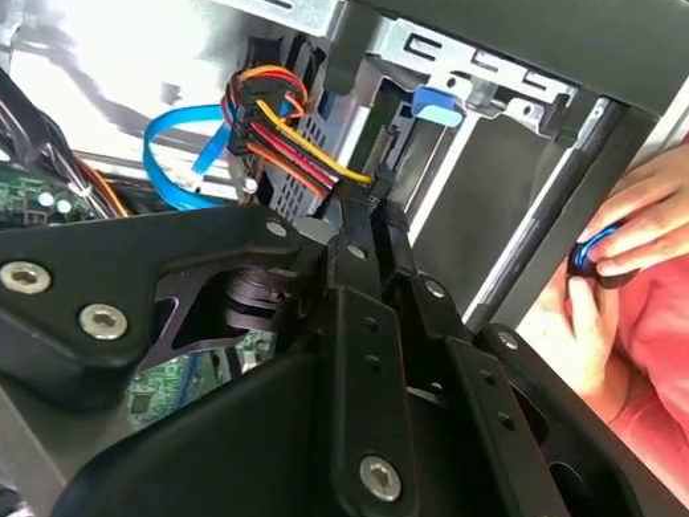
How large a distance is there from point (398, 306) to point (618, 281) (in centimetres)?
41.5

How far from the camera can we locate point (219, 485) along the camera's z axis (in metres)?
0.063

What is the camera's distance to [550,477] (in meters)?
0.080

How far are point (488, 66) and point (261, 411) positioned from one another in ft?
0.439

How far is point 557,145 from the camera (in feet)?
0.698

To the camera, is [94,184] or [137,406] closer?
[94,184]

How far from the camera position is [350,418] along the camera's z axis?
0.073 meters

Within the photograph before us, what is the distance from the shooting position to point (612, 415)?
2.271ft

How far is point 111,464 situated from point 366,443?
31 mm

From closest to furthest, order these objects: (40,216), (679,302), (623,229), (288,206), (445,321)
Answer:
(445,321)
(288,206)
(40,216)
(623,229)
(679,302)

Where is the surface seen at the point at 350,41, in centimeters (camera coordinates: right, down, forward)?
(0.2, -6.0, 14.4)

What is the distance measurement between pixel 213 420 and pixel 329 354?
0.022 metres

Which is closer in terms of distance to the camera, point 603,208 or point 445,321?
point 445,321

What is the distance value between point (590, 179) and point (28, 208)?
289mm

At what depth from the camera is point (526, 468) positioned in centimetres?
7.9

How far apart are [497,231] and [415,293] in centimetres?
13.8

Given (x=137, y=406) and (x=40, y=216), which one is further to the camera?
(x=137, y=406)

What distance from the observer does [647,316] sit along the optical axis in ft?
2.145

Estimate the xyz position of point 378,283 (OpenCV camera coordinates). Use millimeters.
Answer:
(8, 5, 119)

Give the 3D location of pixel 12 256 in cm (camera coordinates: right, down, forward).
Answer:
(-4.8, 0.0, 7.3)

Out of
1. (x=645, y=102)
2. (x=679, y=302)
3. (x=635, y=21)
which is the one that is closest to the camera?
(x=635, y=21)

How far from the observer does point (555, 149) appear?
0.213m

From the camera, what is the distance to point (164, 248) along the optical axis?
0.299 feet
